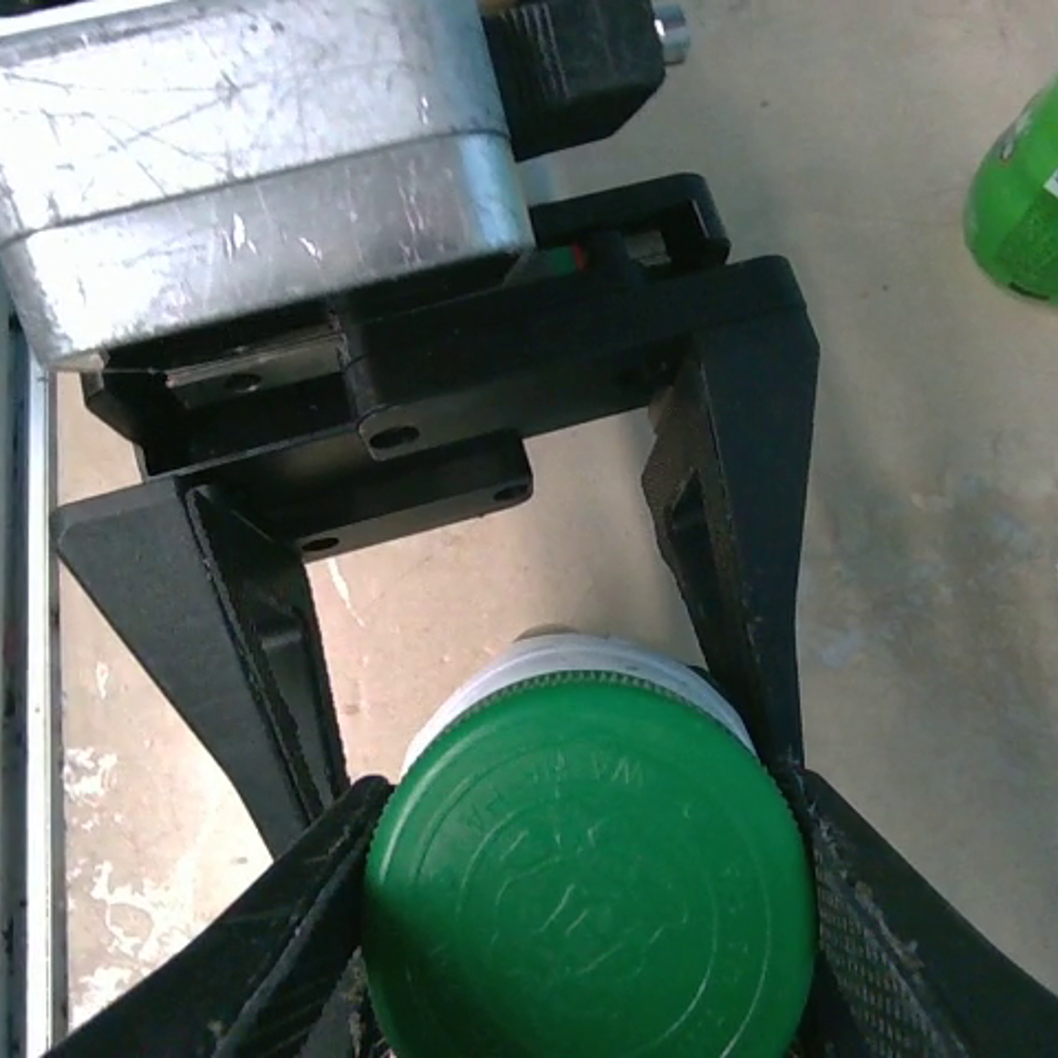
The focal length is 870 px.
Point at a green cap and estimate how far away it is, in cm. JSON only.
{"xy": [587, 876], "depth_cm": 7.1}
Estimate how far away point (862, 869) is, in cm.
6.7
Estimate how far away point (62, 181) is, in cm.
7.2
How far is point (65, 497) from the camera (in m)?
0.310
